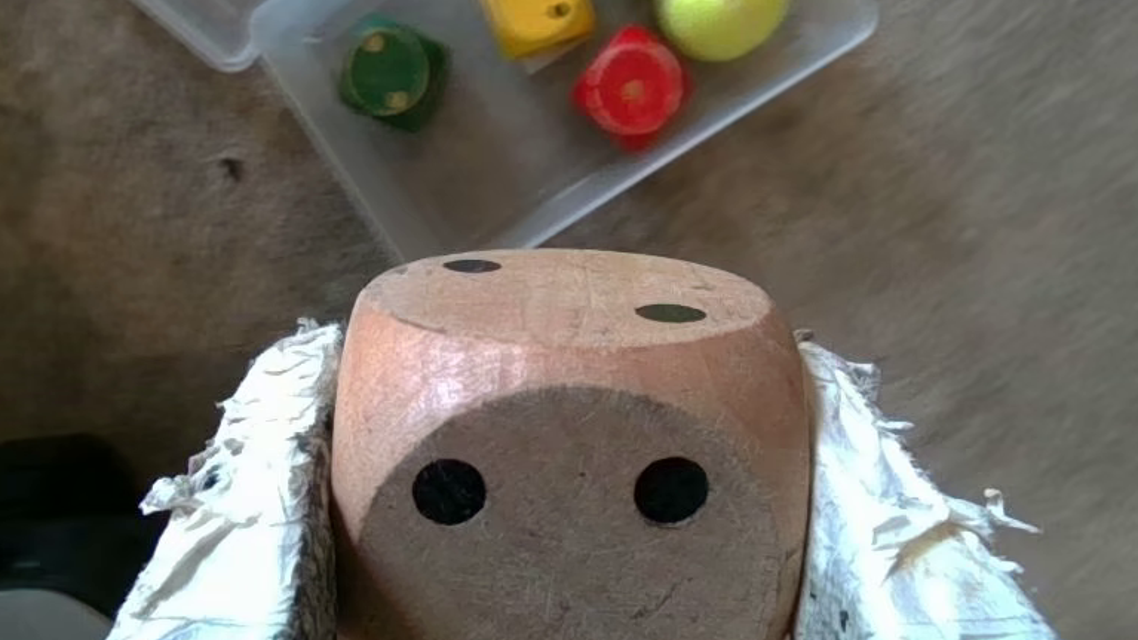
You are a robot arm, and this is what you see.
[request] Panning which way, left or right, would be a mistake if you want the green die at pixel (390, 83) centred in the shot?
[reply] Right
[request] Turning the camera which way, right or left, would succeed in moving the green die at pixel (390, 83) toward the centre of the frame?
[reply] Left
